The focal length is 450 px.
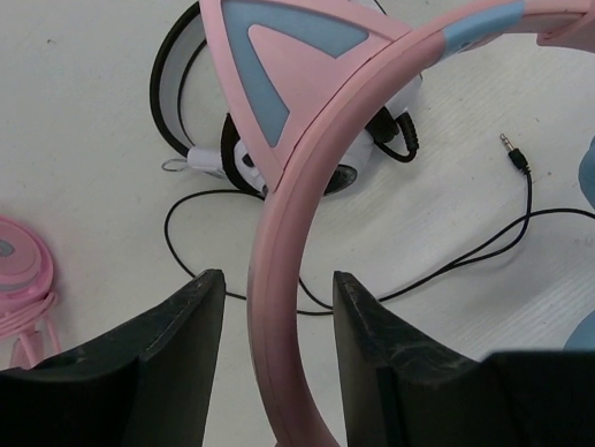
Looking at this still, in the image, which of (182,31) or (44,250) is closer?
(182,31)

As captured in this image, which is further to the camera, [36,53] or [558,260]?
[36,53]

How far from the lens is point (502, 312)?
0.334 meters

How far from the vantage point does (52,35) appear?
16.86 inches

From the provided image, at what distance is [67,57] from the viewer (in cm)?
42.4

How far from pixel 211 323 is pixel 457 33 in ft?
0.342

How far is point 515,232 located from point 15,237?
409mm

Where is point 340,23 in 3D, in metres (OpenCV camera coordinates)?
(0.011, -0.049, 0.112)

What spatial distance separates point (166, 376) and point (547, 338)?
320 mm

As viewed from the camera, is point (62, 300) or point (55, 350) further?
point (62, 300)

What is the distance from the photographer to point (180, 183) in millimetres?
396

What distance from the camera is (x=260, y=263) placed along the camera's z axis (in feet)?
0.363

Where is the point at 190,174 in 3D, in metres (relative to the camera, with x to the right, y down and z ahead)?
(-0.093, -0.043, 0.394)

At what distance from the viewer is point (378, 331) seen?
0.093m

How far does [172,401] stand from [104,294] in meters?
0.356

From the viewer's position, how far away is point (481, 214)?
338 mm

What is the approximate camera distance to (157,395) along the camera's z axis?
84 millimetres

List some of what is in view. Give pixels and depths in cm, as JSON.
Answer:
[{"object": "pink headband", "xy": [314, 157], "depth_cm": 10.9}, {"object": "white-and-black headphones", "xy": [169, 76], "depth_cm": 37.5}]
